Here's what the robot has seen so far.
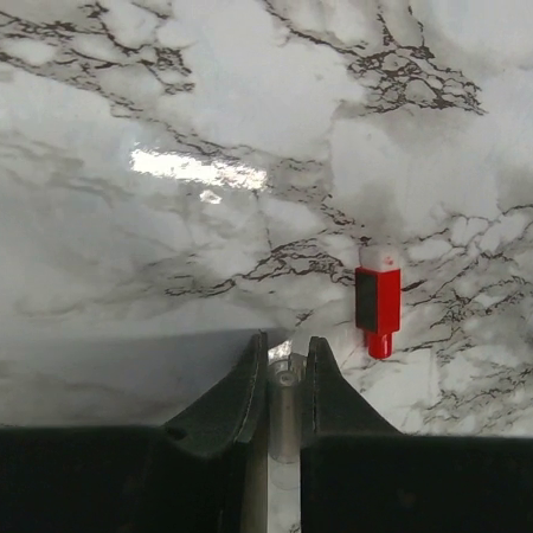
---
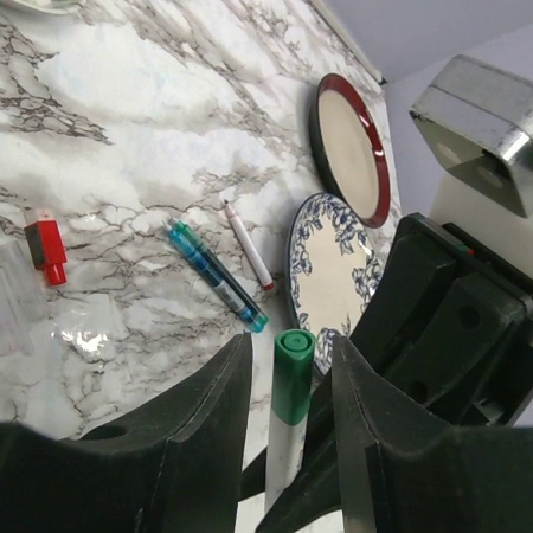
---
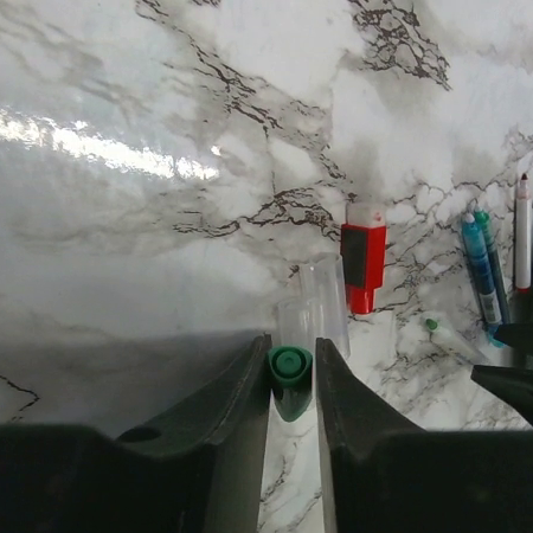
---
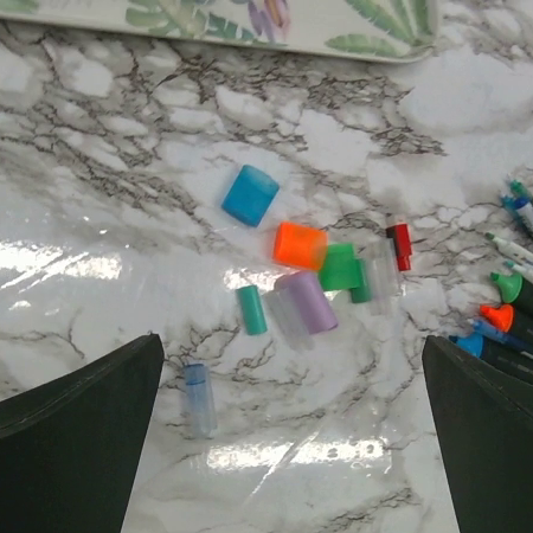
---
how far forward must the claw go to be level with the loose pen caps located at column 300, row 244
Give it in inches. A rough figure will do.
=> 5
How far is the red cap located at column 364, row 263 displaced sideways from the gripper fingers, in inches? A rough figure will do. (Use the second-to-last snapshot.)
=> 1 to the right
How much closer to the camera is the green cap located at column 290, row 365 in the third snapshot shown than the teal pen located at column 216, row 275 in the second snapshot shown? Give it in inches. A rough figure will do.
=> 8
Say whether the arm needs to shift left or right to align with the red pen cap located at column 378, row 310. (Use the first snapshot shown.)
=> right
